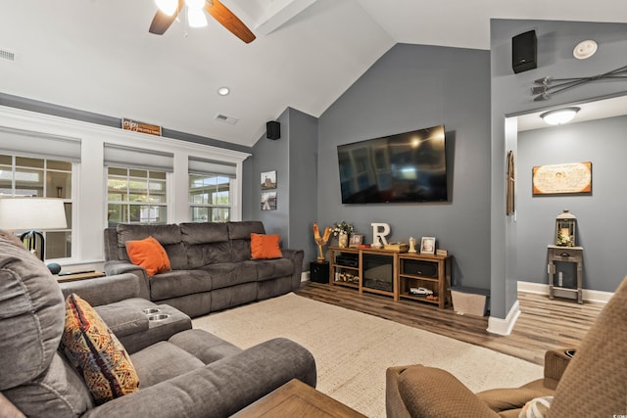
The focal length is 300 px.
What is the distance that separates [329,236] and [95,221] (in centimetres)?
340

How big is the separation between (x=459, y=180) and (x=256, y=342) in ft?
10.2

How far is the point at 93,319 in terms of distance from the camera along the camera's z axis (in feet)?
3.59

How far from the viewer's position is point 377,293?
4.23 meters

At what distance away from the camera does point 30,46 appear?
9.62ft

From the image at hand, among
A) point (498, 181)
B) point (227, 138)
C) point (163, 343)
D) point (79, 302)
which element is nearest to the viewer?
point (79, 302)

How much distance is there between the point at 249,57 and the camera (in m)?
3.89

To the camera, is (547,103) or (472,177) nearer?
(547,103)

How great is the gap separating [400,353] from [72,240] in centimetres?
401

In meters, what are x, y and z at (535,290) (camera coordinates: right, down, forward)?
(3.19, 1.17, 4.25)

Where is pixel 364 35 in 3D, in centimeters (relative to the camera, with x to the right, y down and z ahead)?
(72, -241, 411)

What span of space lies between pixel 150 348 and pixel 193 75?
3459 millimetres

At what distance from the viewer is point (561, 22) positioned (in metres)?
2.59

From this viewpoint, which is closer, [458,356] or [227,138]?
[458,356]

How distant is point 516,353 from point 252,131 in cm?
472

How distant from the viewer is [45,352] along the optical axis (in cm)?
78

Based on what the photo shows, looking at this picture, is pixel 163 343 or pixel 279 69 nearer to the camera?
pixel 163 343

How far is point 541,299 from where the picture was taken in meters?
3.96

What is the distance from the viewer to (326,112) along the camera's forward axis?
5336mm

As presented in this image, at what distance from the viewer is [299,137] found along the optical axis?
201 inches

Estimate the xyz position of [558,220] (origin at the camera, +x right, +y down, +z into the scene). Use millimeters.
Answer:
(3350, 160, 4031)

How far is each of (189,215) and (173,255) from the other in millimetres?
1185

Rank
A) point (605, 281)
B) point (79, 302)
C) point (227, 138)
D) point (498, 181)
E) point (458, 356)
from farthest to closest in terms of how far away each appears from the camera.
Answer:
point (227, 138), point (605, 281), point (498, 181), point (458, 356), point (79, 302)
